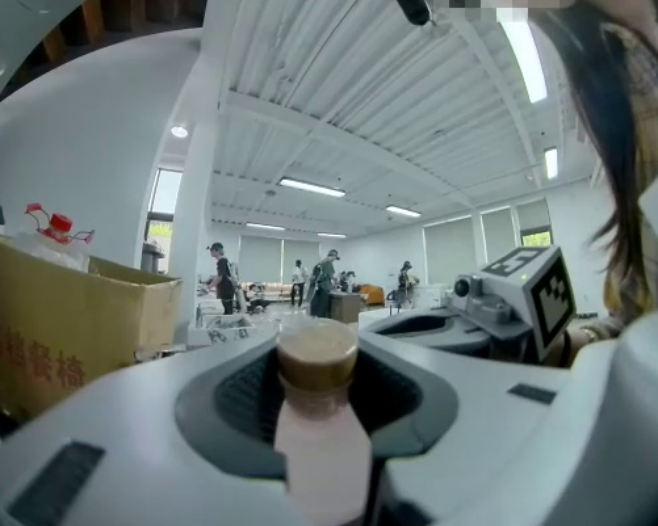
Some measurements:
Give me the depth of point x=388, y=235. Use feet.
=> 17.1
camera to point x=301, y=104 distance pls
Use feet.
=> 5.4
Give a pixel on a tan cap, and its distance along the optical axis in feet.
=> x=315, y=352, 0.3 ft
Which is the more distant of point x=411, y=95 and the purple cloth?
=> no purple cloth visible
